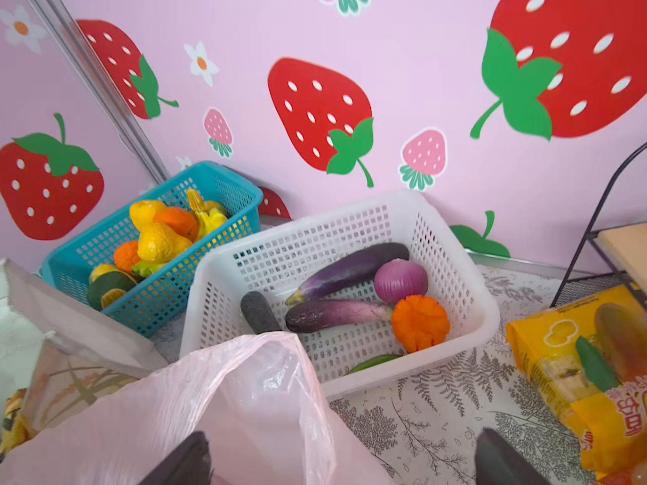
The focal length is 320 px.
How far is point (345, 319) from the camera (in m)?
0.44
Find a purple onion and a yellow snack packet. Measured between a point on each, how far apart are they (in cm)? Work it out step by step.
Purple onion: pixel (402, 279), depth ≈ 41.9 cm
Yellow snack packet: pixel (612, 379), depth ≈ 27.6 cm
Difference across the image ≈ 17.4 cm
Depth difference = 41.9 - 27.6 = 14.3 cm
Straight-line distance = √(difference across the image² + depth difference²) = √(17.4² + 14.3²) = 22.5 cm
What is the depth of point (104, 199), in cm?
69.8
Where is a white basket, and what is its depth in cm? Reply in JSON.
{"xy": [270, 259], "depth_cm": 50.2}
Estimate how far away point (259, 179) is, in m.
0.66
